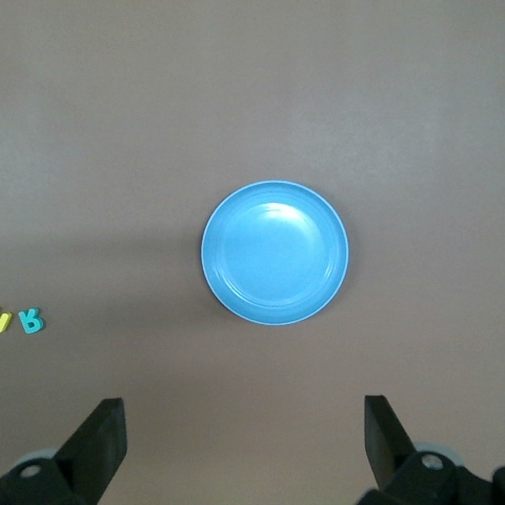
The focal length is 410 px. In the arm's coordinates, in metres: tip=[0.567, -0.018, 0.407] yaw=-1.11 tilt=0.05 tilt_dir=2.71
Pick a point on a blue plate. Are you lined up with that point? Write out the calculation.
Blue plate: pixel (274, 251)
Spot straight below the gripper: (274, 253)
Gap right in the image ≈ 0.000 m
Gap up in the image ≈ 0.002 m
Image right, in the arm's axes = (cos(yaw), sin(yaw)) = (cos(-1.11), sin(-1.11)) = (0.445, -0.896)
Image up, in the arm's axes = (-sin(yaw), cos(yaw)) = (0.896, 0.445)
Move = gap right × image right + gap up × image up = 0.000 × (0.445, -0.896) + 0.002 × (0.896, 0.445) = (0.002, 0.001) m
Goal = tip + move = (0.567, -0.018) + (0.002, 0.001) = (0.569, -0.017) m
Distance to move = √(0.002² + 0.001²) = 0.002 m
Lined up (within 0.02 m)? 0.002 < 0.02, so yes
